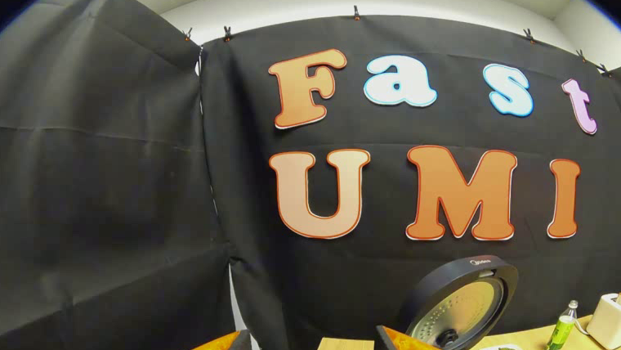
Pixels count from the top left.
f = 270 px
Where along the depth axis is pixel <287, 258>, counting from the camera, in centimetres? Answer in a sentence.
The z-distance from the camera to pixel <287, 258> is 95.0 cm.
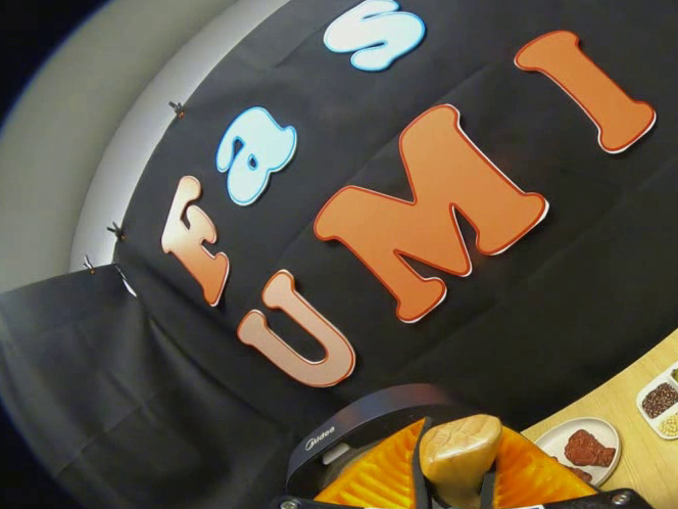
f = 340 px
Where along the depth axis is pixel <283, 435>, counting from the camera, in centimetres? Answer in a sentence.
The z-distance from the camera to pixel <283, 435> is 91.0 cm.
